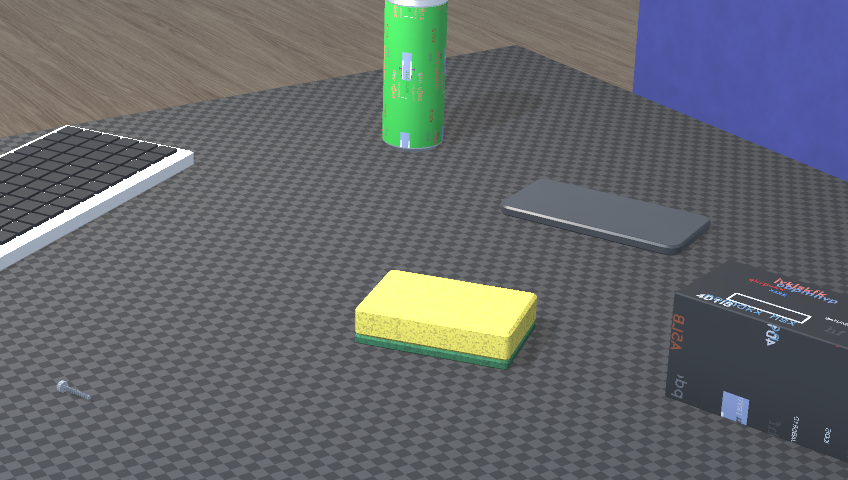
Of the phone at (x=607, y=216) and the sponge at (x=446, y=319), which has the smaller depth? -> The sponge
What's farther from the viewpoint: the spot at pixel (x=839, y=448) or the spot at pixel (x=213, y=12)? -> The spot at pixel (x=213, y=12)
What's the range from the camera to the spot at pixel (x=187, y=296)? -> Around 1198 millimeters
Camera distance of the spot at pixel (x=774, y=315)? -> Around 1026 millimeters
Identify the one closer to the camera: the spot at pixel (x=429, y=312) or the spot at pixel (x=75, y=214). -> The spot at pixel (x=429, y=312)
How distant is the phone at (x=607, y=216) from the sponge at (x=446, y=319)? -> Around 262 millimeters
